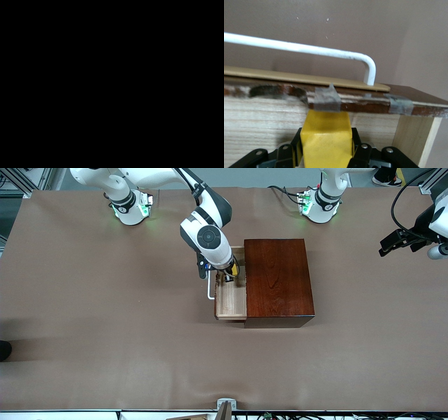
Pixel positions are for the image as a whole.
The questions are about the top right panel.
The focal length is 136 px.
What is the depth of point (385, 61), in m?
0.291
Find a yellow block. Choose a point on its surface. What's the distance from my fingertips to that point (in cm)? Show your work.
Where the fingertips would meet: pixel (328, 133), depth ≈ 16.4 cm
Yellow block: pixel (326, 135), depth ≈ 11.9 cm
Forward = object depth - fingertip depth = 11.9 - 16.4 = -4.5 cm
Right of the fingertips ≈ 0.2 cm
Down from the fingertips ≈ -1.5 cm
Distance = sqrt(forward^2 + right^2 + down^2) = sqrt((-4.5)^2 + 0.2^2 + (-1.5)^2) = 4.7 cm
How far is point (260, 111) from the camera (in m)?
0.160
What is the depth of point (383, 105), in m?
0.106
